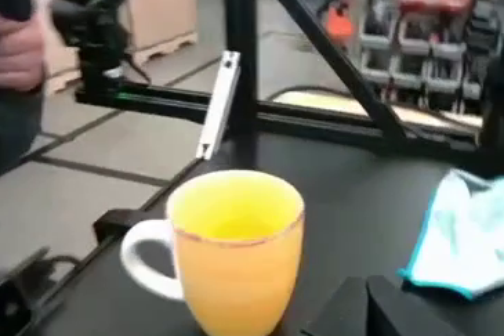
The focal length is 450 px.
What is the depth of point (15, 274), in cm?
30.2
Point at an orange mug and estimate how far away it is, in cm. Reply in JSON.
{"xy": [238, 259], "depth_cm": 25.7}
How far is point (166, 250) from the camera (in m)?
0.404
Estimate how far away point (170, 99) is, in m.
0.676
